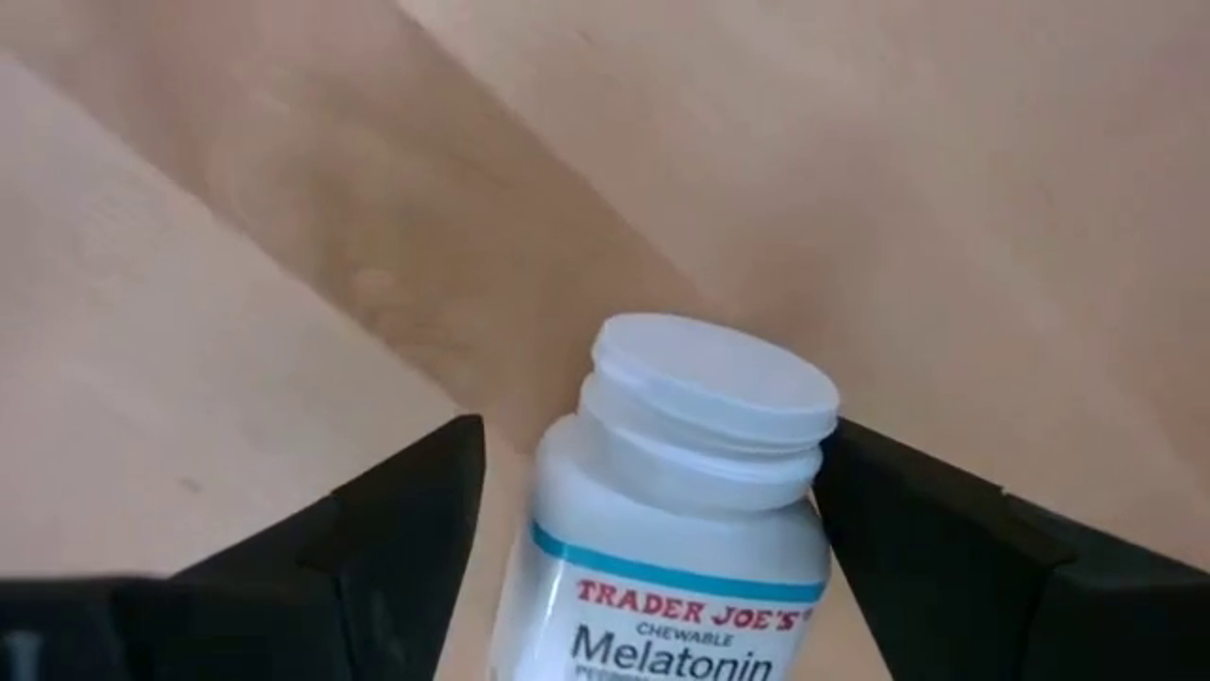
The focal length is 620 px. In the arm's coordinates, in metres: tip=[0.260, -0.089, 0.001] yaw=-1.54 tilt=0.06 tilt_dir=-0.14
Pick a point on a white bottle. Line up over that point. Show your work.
White bottle: pixel (666, 583)
Spot straight below the gripper: (663, 445)
Gap right in the picture ≈ -0.001 m
Gap up in the picture ≈ -0.010 m
Picture right, in the arm's axes = (cos(yaw), sin(yaw)) = (cos(-1.54), sin(-1.54)) = (0.031, -1.000)
Picture up, in the arm's axes = (-sin(yaw), cos(yaw)) = (1.000, 0.031)
Move = gap right · picture right + gap up · picture up = -0.001 · (0.031, -1.000) + (-0.010) · (1.000, 0.031) = (-0.010, 0.001) m
New position = tip + move = (0.260, -0.089) + (-0.010, 0.001) = (0.250, -0.088) m
Length of the move = √((-0.010)² + 0.001²) = 0.010 m
Lined up already (within 0.02 m)? 0.010 < 0.02, so yes
